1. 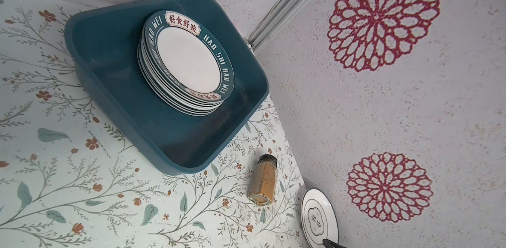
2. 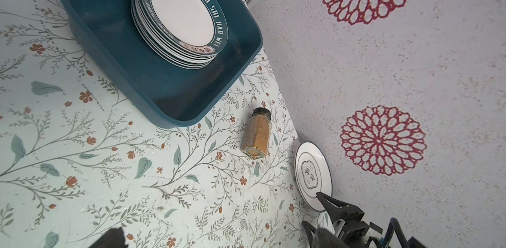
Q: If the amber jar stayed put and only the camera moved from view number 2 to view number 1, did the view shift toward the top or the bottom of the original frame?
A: The top
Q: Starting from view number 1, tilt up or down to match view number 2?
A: Down
